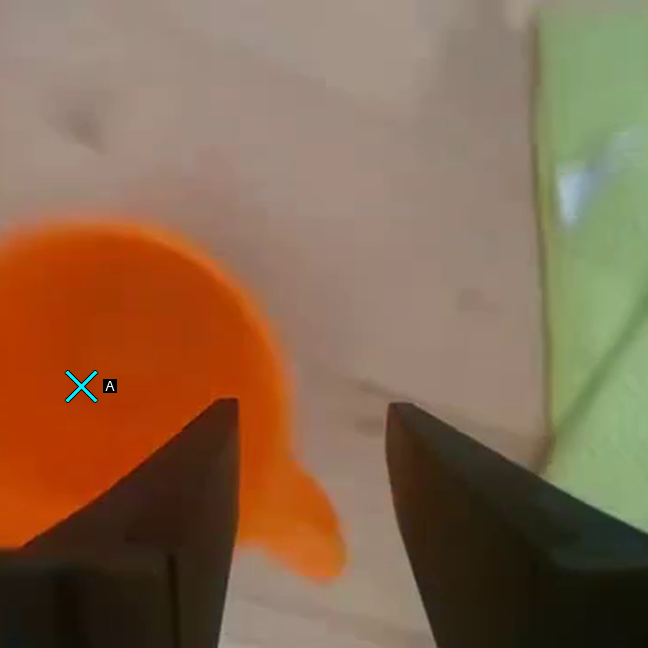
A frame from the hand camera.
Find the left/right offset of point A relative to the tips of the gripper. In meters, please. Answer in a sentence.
Measured left/right from the fingertips, point A sits 0.069 metres to the left.
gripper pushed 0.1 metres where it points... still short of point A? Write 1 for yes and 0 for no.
0
